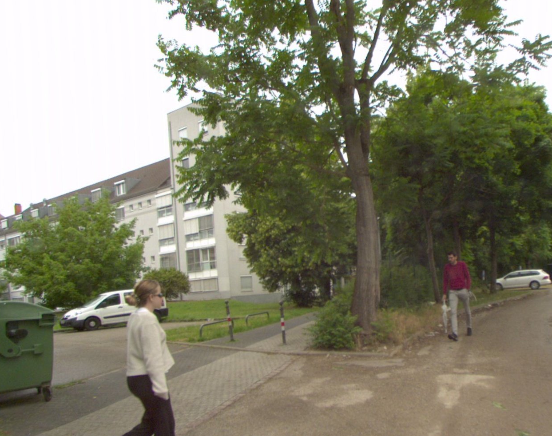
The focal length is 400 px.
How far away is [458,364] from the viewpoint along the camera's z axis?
250 inches

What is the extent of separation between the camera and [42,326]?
20.4 feet

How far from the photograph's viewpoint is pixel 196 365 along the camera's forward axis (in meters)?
8.80

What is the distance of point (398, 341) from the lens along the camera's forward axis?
761 cm

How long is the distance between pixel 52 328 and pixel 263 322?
10.1 meters

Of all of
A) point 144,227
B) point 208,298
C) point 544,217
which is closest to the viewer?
point 544,217

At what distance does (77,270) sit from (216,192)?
70.1 ft

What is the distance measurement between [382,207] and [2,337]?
8.87 m

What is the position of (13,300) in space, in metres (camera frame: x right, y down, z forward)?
(-39.13, 13.42, 70.74)

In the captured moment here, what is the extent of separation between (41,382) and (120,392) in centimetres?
371

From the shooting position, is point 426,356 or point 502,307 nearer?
point 426,356

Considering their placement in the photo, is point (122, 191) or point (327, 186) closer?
point (327, 186)

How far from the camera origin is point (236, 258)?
4006 centimetres

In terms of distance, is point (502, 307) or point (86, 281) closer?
point (502, 307)

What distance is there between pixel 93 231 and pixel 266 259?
45.7 feet

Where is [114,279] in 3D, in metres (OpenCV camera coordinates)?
(-10.51, 4.35, 29.96)

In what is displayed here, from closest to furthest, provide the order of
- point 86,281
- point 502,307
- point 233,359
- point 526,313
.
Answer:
1. point 233,359
2. point 526,313
3. point 502,307
4. point 86,281

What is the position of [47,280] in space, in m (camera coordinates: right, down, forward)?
(-13.35, 4.01, 27.51)

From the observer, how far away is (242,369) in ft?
25.9

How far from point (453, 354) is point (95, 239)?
26.3 m

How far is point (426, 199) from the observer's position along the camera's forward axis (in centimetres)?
1550

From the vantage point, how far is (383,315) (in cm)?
993

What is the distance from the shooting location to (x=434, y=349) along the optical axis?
7690 millimetres
